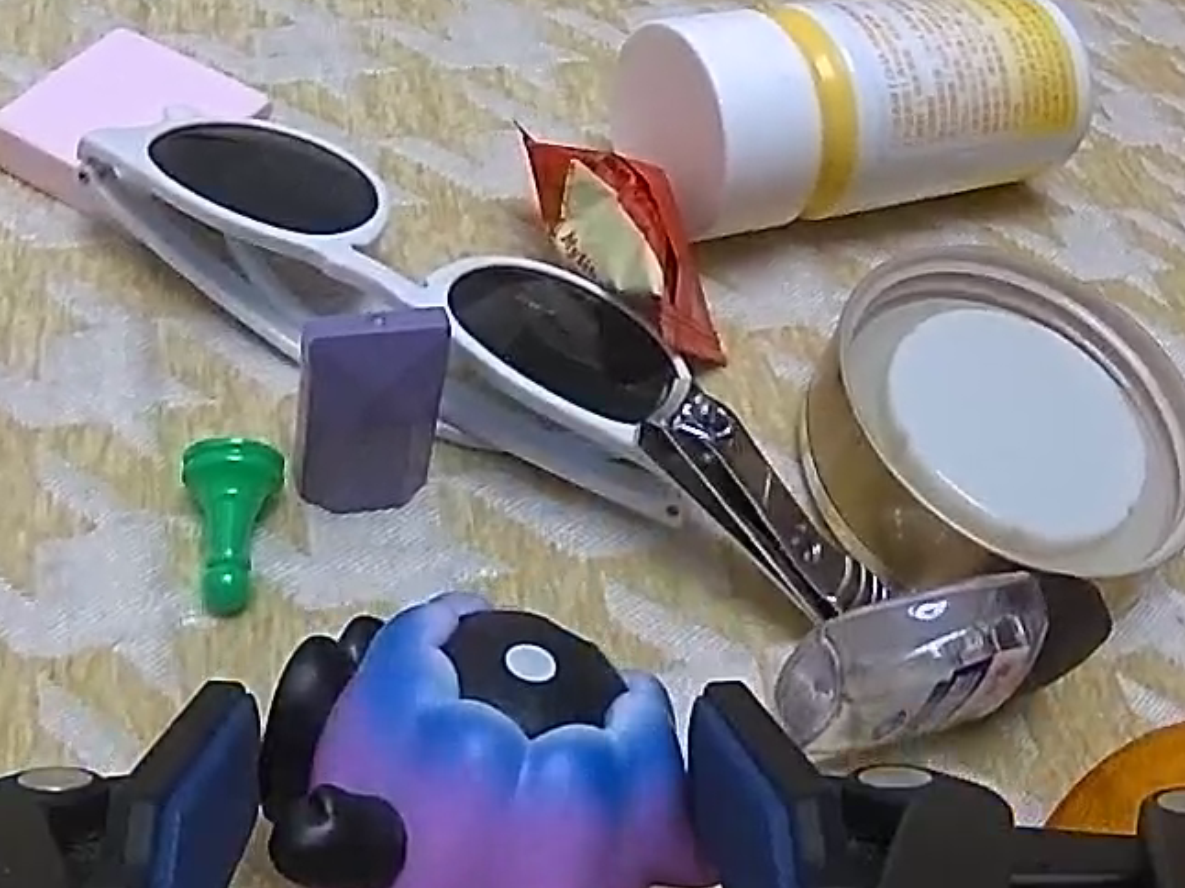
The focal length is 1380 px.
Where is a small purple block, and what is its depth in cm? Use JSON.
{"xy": [371, 391], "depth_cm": 20.9}
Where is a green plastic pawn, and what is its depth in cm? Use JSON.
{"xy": [228, 474], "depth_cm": 21.2}
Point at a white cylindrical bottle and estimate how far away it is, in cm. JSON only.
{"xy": [767, 118], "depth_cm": 25.0}
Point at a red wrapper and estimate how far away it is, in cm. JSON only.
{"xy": [646, 200], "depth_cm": 24.6}
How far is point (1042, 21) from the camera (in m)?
0.280
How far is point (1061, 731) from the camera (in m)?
0.215
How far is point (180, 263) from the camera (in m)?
0.241
